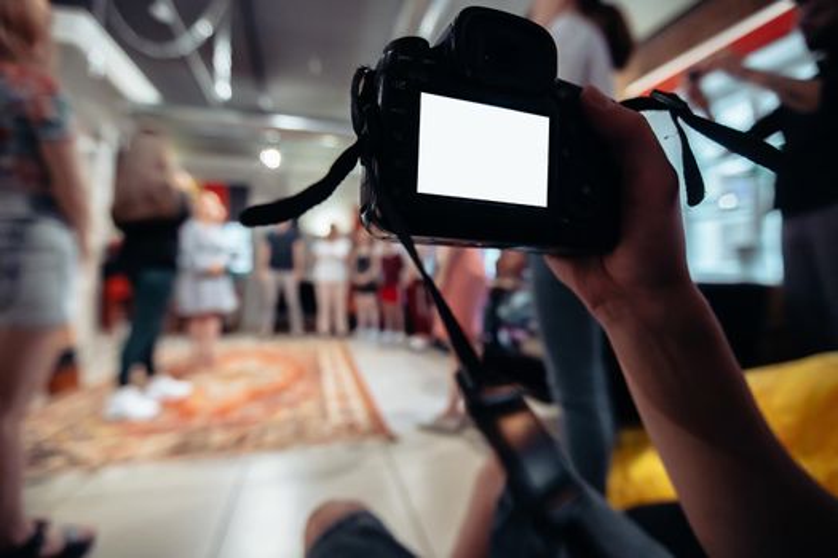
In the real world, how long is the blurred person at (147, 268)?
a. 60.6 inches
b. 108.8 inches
a

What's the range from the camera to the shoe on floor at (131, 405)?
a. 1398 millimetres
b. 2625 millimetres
b

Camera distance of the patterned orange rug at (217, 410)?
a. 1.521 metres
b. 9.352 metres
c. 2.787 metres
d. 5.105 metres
c

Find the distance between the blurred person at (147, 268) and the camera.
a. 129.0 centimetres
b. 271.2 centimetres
b

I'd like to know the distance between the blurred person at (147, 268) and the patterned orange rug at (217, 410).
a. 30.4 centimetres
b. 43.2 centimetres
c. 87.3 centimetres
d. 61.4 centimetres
c

